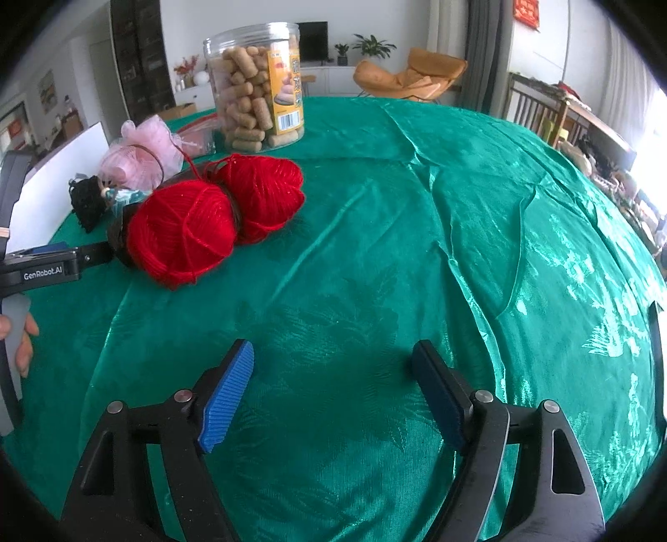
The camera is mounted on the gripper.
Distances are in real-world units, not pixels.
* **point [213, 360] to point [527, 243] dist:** 8.7 inches
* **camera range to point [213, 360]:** 4.2 inches
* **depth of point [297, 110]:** 9.2 inches
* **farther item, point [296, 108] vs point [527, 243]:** point [296, 108]
